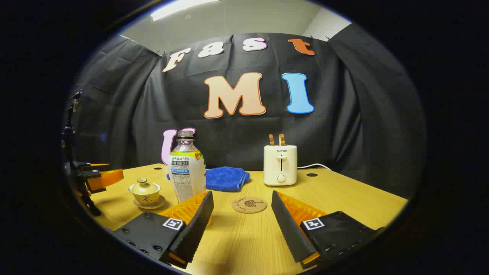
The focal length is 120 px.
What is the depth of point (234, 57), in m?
0.714
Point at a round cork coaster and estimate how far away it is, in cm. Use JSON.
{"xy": [249, 204], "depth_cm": 28.7}
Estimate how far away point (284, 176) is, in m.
0.400
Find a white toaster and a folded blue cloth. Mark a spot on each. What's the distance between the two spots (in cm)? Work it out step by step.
White toaster: pixel (280, 165), depth ≈ 41.1 cm
Folded blue cloth: pixel (226, 178), depth ≈ 46.4 cm
Offset in the image plane ≈ 21.4 cm
Depth offset = 46.4 - 41.1 = 5.3 cm
Straight-line distance = sqrt(offset in the image plane^2 + depth offset^2) = sqrt(21.4^2 + 5.3^2) = 22.0 cm
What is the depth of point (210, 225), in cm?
19.2
